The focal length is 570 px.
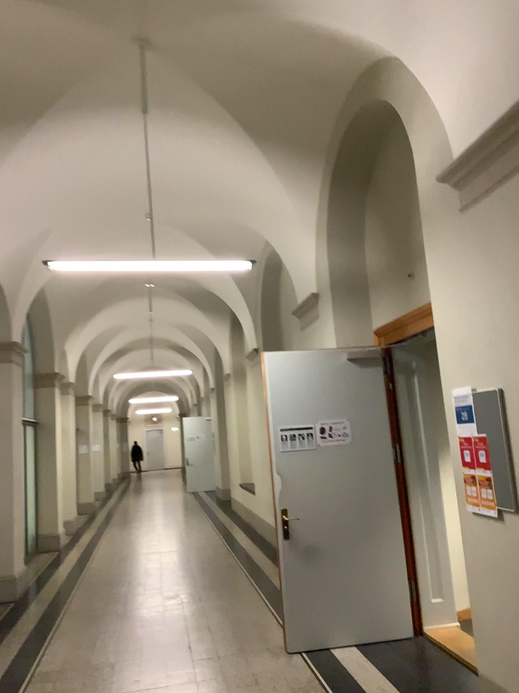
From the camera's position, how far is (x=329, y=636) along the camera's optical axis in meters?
4.46

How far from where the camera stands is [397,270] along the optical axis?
4656 mm

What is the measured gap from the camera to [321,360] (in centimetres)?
487

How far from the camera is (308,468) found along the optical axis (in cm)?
468

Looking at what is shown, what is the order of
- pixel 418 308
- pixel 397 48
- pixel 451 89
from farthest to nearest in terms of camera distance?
pixel 418 308, pixel 397 48, pixel 451 89

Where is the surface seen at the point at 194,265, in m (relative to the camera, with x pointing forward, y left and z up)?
(4.33, 0.48, 0.55)

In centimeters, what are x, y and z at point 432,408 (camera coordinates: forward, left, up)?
(498, -151, -60)

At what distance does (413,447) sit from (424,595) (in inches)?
46.9

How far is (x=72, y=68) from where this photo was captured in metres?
4.63

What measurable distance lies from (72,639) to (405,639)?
2661mm

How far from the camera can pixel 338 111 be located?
4867 mm

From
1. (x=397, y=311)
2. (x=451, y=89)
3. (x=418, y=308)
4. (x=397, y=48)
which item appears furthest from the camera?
(x=397, y=311)

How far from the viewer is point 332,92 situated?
469 centimetres

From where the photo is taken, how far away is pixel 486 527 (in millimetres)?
3008

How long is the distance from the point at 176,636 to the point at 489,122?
4318 mm

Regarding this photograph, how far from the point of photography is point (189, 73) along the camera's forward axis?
486cm

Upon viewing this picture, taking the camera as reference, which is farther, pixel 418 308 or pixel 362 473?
pixel 362 473

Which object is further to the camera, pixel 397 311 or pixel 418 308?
pixel 397 311

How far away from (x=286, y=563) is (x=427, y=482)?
1367 millimetres

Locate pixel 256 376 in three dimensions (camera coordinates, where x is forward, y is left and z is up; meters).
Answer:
(4.87, 0.01, -0.32)

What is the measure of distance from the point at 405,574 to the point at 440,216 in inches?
114

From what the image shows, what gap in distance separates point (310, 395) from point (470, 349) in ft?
6.27
